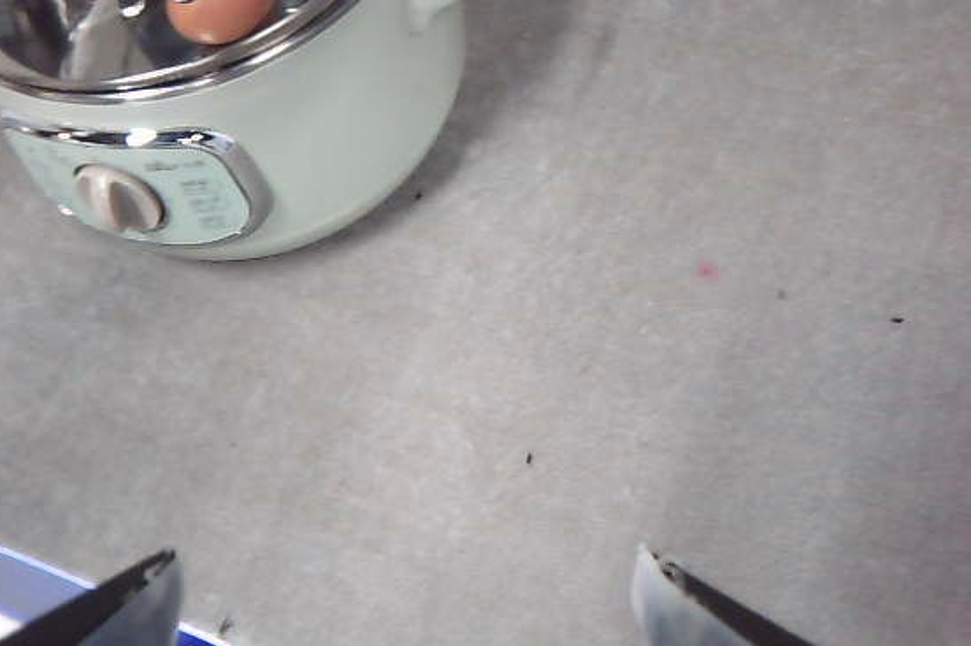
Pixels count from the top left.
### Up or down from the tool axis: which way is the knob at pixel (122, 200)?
Up.

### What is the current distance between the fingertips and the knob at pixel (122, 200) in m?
0.280 m.

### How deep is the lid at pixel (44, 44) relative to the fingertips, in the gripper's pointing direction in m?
0.329 m.

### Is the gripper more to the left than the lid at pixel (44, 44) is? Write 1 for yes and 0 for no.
0

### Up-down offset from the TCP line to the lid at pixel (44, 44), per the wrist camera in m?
0.104 m up.

